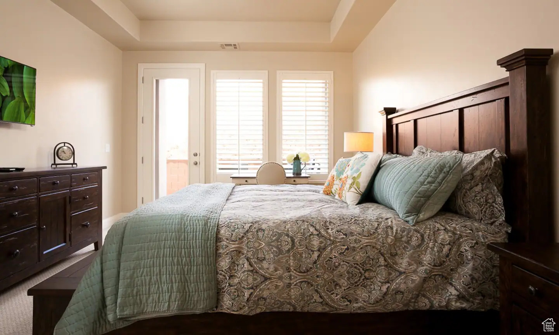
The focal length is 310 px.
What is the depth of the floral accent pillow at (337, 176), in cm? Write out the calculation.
Edges: (343, 157), (327, 195)
True size ≈ 35.2 cm
Apparent size = √((343 − 327)² + (195 − 157)²) = 41 px
Distance from the camera = focal length × true size / apparent size = 310 × 35.2 / 41 = 266.1 cm
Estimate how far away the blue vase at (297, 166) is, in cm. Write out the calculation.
Edges: (297, 159), (297, 175)
True size ≈ 24.3 cm
Apparent size = 175 − 159 = 16 px
Distance from the camera = focal length × true size / apparent size = 310 × 24.3 / 16 = 470.8 cm
